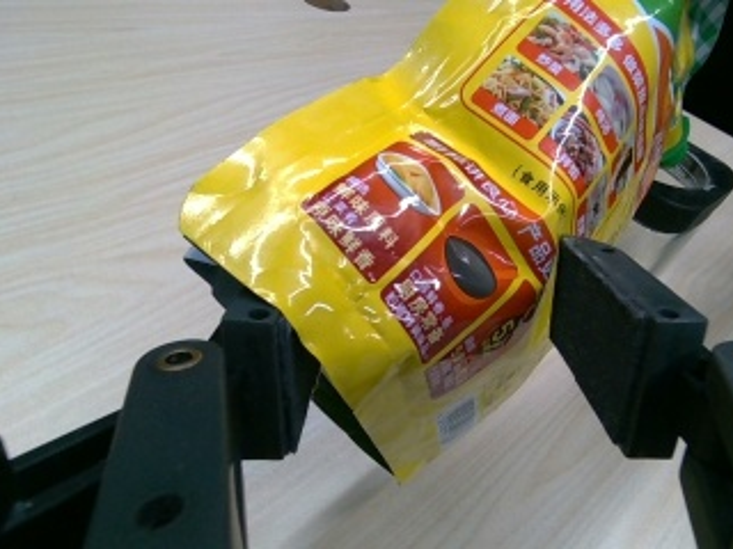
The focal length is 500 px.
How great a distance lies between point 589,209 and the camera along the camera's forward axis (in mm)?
115

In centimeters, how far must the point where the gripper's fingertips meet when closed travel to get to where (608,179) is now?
4.7

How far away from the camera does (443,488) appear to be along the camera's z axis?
18.5cm

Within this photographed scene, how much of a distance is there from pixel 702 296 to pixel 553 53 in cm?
25.8

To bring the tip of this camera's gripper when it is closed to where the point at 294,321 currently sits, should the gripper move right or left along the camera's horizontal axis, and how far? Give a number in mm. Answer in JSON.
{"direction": "left", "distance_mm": 32}

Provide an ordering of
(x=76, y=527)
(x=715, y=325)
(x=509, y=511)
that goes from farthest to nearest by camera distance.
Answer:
(x=715, y=325)
(x=509, y=511)
(x=76, y=527)

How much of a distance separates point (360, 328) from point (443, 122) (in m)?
0.051

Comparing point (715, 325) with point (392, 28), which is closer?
point (715, 325)

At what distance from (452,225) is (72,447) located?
0.229 ft

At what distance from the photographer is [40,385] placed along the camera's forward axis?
18.8 cm

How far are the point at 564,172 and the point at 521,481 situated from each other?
138mm

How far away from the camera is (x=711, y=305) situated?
290 mm

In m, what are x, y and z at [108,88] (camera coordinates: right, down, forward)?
(-0.164, -0.120, 0.332)

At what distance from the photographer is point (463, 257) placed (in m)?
0.095

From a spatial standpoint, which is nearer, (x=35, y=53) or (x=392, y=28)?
(x=35, y=53)

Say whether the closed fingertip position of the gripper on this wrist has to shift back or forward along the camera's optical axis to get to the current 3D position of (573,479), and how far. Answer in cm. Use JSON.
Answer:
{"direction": "forward", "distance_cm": 8.5}

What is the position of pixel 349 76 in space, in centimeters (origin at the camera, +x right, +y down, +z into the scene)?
(-1.3, -16.4, 41.3)

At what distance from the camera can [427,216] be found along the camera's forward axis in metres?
0.096

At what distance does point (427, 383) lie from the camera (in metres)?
0.096

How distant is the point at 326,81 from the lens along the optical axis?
39.7cm

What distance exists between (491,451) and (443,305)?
0.131m

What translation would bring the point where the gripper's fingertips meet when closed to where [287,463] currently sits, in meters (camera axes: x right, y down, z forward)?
(-0.048, 0.066, 0.073)

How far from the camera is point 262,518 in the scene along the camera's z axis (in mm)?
169

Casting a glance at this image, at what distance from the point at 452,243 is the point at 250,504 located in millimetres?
126

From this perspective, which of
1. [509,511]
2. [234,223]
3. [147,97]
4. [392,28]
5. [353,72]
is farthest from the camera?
[392,28]

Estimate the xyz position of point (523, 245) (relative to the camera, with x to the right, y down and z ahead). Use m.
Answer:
(0.032, -0.006, 0.099)

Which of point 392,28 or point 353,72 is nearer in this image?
point 353,72
